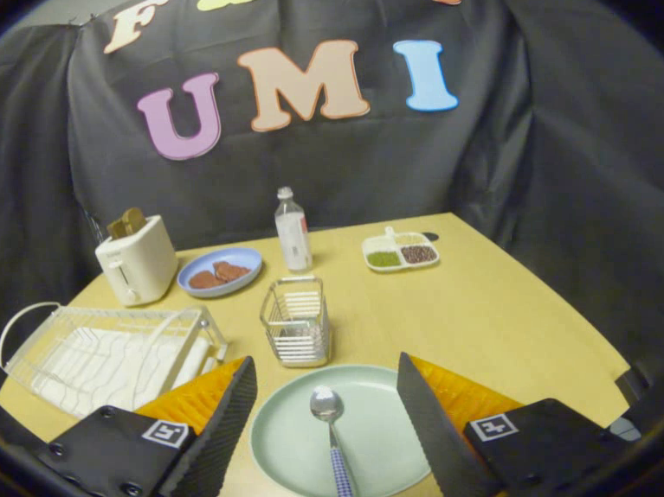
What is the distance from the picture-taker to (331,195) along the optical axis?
89.4 cm

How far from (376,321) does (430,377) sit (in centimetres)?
34.6

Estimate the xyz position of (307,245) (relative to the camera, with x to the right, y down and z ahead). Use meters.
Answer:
(-0.051, -0.006, 0.600)

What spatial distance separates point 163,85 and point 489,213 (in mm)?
1243

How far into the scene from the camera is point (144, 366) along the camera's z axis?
14.02 inches

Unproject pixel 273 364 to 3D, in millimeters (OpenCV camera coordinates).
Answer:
(-87, 197, 382)

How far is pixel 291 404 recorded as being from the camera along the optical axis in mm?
293

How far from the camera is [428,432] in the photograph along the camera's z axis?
79 millimetres

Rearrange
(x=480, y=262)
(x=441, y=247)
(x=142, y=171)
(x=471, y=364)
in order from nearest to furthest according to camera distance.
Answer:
(x=471, y=364), (x=480, y=262), (x=441, y=247), (x=142, y=171)

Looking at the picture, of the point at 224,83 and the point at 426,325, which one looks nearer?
the point at 426,325

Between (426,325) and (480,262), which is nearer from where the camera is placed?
(426,325)

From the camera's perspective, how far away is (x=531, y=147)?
792 mm

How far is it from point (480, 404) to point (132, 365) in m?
0.51

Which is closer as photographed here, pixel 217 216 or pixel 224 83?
pixel 224 83

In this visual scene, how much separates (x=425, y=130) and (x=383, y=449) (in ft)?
3.03

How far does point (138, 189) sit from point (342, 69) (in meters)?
0.83

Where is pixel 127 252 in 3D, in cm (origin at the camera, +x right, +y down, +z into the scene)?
(-43.1, 0.9, 48.8)

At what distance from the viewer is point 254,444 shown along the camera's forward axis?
8.96 inches

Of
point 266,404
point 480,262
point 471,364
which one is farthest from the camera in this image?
point 480,262

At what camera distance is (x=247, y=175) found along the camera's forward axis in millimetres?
847

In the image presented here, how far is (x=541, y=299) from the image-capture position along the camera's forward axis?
40.0 centimetres

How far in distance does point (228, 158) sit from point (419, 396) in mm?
897

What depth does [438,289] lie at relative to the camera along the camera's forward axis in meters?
0.49
